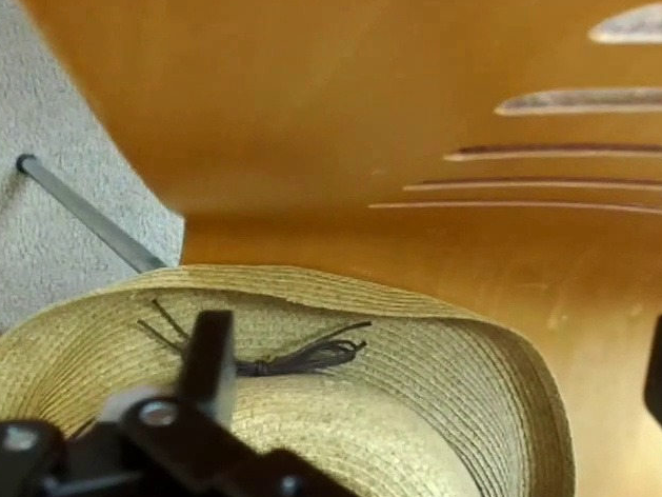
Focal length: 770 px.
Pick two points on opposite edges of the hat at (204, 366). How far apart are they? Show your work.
Physical size ≈ 30.9 cm
Endpoints: (8, 330), (568, 433)
Size in pixels = √((568 − 8)² + (433 − 330)²) = 569 px
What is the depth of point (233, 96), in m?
0.17
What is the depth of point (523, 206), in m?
0.32
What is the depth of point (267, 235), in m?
0.38
